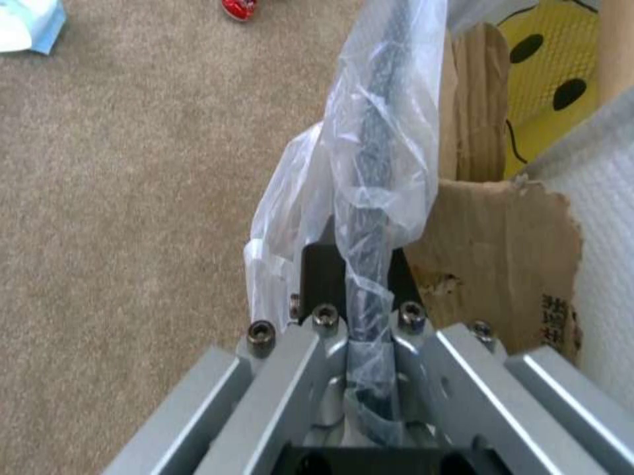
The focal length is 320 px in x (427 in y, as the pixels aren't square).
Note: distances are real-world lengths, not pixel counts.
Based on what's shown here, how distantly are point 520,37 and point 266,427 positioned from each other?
182 mm

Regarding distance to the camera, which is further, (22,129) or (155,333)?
(22,129)

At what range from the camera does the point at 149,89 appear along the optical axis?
439 mm

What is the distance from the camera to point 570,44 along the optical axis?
0.511ft

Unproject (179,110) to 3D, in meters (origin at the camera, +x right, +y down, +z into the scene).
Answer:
(-0.186, -0.133, 0.437)

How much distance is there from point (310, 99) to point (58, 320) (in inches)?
14.79

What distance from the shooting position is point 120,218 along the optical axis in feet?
1.235

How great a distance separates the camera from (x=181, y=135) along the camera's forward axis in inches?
16.76

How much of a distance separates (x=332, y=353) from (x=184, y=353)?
29.7 cm

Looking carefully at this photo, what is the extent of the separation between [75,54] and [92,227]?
0.203 m

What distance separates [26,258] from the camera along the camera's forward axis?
34.3cm

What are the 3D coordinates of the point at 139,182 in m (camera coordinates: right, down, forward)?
(-0.217, -0.053, 0.394)

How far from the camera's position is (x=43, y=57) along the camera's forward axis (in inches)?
16.62

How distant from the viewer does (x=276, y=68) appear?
493 mm

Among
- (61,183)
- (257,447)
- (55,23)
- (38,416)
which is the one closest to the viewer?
(257,447)

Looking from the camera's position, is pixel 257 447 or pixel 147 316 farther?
pixel 147 316

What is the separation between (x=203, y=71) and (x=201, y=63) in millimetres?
13

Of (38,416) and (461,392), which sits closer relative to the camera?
(461,392)

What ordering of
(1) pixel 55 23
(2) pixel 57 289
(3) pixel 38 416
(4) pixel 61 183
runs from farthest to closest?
1. (1) pixel 55 23
2. (4) pixel 61 183
3. (2) pixel 57 289
4. (3) pixel 38 416

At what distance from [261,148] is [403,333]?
37.8cm

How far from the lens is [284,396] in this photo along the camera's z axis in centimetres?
7.0

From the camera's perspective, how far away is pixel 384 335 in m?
0.100

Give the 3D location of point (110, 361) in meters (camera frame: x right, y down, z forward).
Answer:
(-0.211, 0.094, 0.328)
